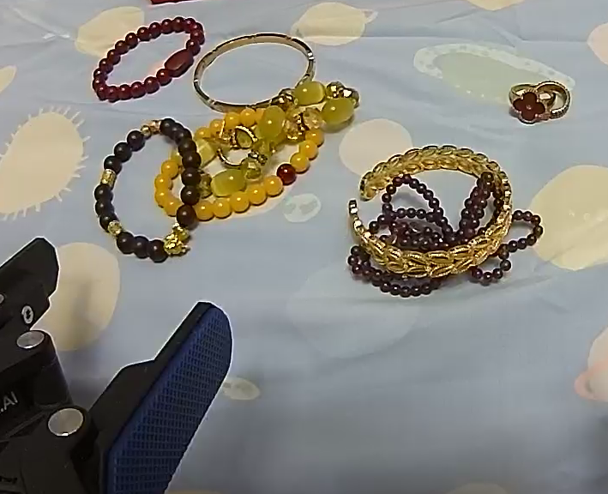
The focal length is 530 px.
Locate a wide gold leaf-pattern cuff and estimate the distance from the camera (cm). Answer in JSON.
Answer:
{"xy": [435, 219], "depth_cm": 17.6}

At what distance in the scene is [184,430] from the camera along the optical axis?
3.96 inches

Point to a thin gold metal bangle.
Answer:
(255,69)

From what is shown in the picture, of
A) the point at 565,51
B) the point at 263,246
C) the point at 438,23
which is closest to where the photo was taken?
the point at 263,246

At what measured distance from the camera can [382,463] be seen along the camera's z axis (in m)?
0.146

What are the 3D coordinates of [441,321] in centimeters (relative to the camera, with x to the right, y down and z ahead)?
(4.3, 2.4, 16.5)

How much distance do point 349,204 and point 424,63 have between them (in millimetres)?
92

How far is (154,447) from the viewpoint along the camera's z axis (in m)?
0.087

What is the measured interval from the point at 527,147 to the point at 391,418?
11.8cm

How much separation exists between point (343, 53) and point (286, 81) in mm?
31

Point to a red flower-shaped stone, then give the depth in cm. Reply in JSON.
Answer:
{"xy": [528, 109], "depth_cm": 20.0}

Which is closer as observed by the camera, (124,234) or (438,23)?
(124,234)

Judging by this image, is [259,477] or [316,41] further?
[316,41]

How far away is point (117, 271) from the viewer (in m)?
0.202

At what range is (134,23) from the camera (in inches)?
11.65

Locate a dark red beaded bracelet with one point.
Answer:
(149, 69)

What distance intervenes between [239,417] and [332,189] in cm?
9.1

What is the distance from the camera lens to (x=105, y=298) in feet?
0.643

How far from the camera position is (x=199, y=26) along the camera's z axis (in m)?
0.273

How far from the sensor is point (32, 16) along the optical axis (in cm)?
33.6

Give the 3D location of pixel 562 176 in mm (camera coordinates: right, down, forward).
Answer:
(97, -25, 182)
